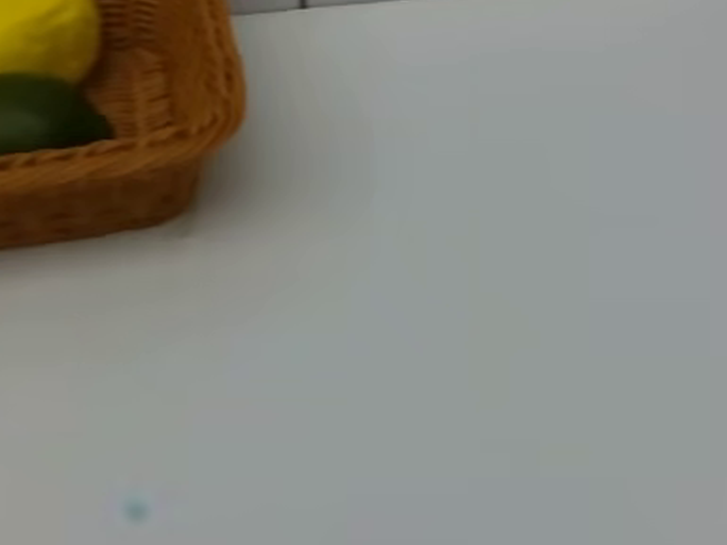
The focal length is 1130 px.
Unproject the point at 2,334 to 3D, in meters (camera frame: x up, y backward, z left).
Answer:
(-0.027, -0.494, 0.157)

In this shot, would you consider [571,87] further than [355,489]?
Yes

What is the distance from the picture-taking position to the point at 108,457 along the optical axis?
0.45m

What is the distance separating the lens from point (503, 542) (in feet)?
1.35

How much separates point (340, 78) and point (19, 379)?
0.24 metres

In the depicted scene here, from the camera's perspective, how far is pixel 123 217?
0.52 meters

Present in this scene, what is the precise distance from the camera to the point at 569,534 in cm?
41.3

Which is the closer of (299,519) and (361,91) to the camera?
(299,519)

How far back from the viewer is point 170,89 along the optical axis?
1.905ft

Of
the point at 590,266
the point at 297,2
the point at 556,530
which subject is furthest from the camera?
the point at 297,2

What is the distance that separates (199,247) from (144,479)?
12.7 centimetres

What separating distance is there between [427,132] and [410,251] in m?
0.09

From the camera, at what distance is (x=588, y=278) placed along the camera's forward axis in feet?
1.65

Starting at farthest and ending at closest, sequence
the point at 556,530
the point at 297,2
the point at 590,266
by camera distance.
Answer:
the point at 297,2 → the point at 590,266 → the point at 556,530

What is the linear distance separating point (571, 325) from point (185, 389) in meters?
0.16

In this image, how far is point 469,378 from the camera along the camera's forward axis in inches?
18.36

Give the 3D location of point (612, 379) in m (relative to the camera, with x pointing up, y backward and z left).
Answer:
(-0.044, -0.462, -0.101)

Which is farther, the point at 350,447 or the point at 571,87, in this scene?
the point at 571,87

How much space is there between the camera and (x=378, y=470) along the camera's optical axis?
43.7 cm

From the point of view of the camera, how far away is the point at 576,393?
459mm

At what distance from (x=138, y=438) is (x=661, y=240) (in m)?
0.25

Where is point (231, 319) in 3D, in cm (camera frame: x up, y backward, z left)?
(-2.1, -49.5, 5.8)

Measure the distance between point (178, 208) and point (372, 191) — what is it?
93 mm
